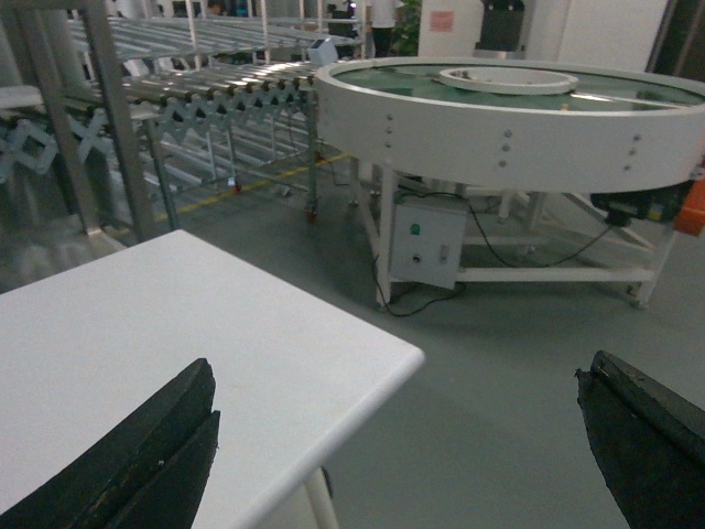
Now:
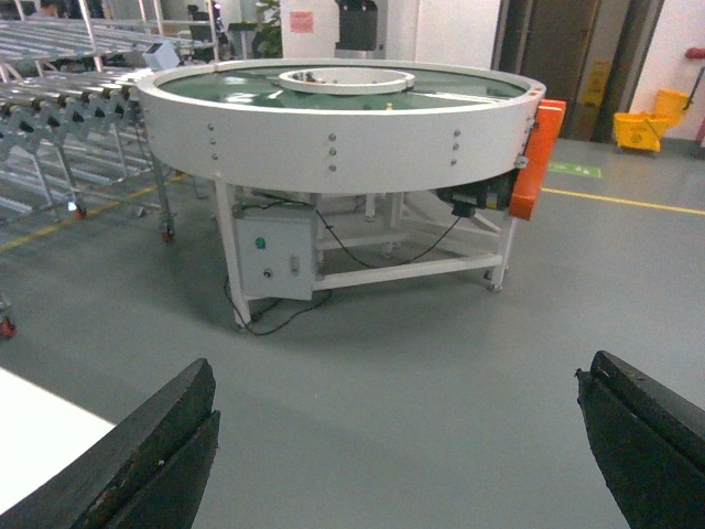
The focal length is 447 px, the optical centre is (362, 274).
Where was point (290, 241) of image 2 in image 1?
[443, 231]
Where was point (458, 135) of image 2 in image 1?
[638, 140]
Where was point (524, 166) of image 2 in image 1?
[701, 179]
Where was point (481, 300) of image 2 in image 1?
[623, 315]
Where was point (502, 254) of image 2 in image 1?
[655, 270]
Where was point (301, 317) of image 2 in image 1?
[436, 305]
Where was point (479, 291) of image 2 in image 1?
[621, 306]
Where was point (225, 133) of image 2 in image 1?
[403, 124]
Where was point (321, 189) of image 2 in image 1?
[487, 182]
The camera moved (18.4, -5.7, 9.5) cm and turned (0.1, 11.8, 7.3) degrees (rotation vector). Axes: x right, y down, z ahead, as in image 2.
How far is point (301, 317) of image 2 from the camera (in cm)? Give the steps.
In image 1: (436, 305)
Lens distortion: small
Corrected for the turn = (436, 305) rotated by (-0.1, -11.8, -7.3) degrees = (347, 302)
Disparity in x = 347 - 301 = 46 px
Pixels from centre = 347 - 362 = -15 px
Depth = (focal length × move right - pixels from centre × move ahead) / disparity = (447 × 18.4 - (-15) × 9.5) / 46 = (8224.8 - (-142.5)) / 46 = 8367.3 / 46 = 181.9 cm
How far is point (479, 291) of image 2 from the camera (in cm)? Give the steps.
In image 1: (621, 306)
Lens distortion: small
Corrected for the turn = (621, 306) rotated by (-0.1, -11.8, -7.3) degrees = (512, 279)
Disparity in x = 512 - 479 = 33 px
Pixels from centre = 512 - 362 = 150 px
Depth = (focal length × move right - pixels from centre × move ahead) / disparity = (447 × 18.4 - 150 × 9.5) / 33 = (8224.8 - 1425) / 33 = 6799.8 / 33 = 206.1 cm
